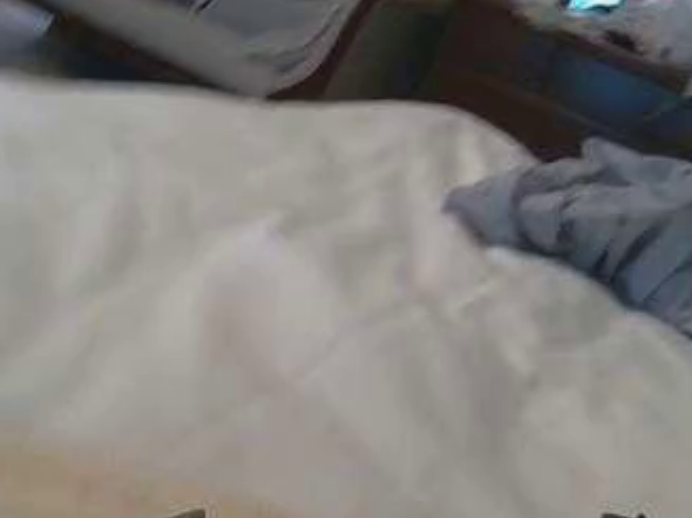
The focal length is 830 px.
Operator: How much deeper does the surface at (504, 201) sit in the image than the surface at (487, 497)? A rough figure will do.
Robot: 41 centimeters
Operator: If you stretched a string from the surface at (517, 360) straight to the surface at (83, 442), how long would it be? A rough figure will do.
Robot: 28 centimeters
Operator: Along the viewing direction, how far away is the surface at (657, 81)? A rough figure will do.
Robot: 261 centimeters
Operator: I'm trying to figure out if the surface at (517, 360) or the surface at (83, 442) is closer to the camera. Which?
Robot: the surface at (83, 442)
